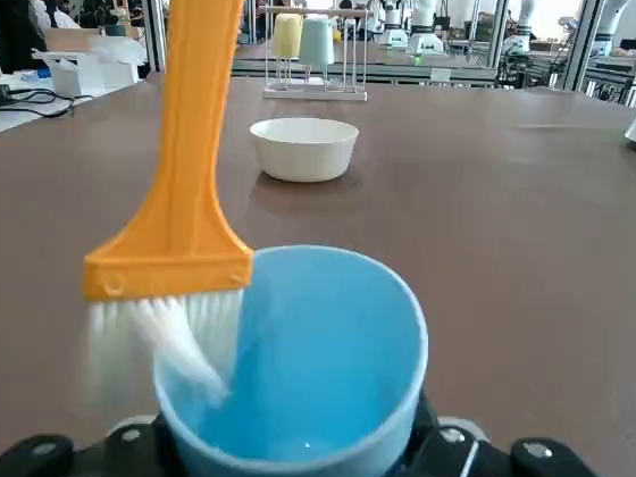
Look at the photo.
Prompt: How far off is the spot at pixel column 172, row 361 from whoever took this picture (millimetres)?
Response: 110 millimetres

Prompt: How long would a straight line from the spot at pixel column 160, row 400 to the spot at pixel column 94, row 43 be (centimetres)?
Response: 124 centimetres

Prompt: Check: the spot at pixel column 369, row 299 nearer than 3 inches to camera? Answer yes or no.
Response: No

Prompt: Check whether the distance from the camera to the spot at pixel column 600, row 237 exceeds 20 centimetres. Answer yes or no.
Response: Yes

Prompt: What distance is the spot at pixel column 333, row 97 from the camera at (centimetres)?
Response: 98 centimetres

